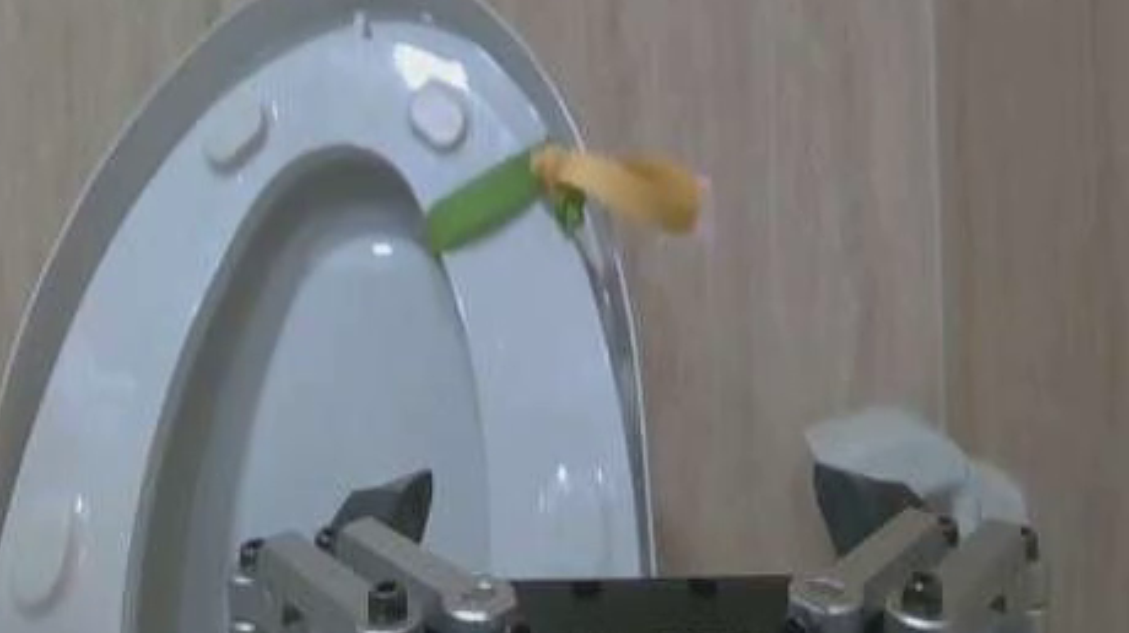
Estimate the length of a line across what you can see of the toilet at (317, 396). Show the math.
True size ≈ 37.5 cm
Edge pixels: (1, 396), (639, 396)
Size in pixels = 639 - 1 = 638 px
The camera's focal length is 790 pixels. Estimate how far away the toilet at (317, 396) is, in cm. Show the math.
Distance = focal length · true size / size in pixels = 790 · 37.5 / 638 = 46.4 cm
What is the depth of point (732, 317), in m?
0.773
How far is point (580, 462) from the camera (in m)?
0.433
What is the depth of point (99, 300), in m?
0.482
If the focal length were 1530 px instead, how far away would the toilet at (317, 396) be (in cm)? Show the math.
Distance = focal length · true size / size in pixels = 1530 · 37.5 / 638 = 89.9 cm
